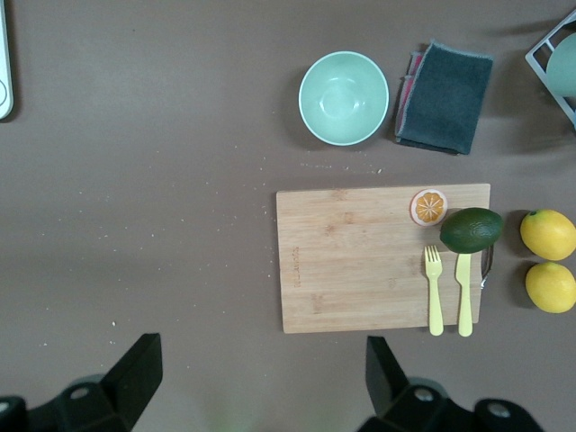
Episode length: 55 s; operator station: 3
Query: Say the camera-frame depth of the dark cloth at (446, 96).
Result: It's roughly 49.5 cm from the lens.
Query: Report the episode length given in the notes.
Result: The episode length is 55 s.
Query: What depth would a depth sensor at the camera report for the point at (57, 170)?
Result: It's 52.9 cm away.
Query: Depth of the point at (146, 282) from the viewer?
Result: About 57.2 cm from the camera.
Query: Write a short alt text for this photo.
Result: A robot gripper reaches over a gray table with a cutting board, fruit, utensils, a bowl and folded cloths.
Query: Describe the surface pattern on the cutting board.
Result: light wood grain
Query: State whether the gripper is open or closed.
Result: open
